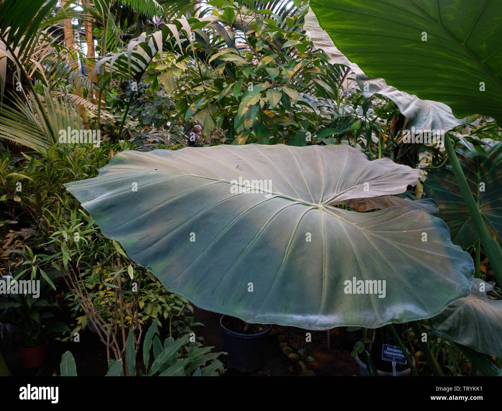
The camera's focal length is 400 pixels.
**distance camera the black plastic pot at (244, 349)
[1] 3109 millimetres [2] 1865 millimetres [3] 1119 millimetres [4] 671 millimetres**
2

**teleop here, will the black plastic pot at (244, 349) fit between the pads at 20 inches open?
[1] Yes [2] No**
1

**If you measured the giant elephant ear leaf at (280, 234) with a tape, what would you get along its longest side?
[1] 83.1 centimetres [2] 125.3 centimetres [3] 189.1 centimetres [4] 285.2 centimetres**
1

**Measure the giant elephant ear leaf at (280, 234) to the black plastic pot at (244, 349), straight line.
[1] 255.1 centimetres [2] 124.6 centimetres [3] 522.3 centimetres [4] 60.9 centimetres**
2

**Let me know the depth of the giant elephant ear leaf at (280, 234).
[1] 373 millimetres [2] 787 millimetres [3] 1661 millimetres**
2

